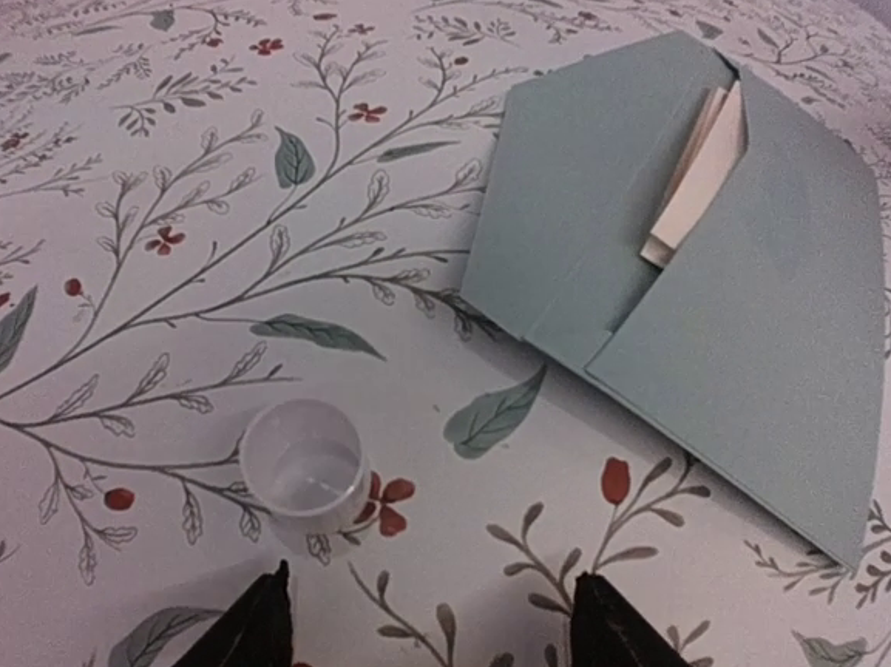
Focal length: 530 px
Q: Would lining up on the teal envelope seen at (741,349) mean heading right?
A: Yes.
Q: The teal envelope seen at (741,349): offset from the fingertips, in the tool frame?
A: Right by 8.1 cm, up by 3.1 cm and forward by 4.6 cm.
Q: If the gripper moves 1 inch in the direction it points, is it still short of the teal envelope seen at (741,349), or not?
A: Yes.
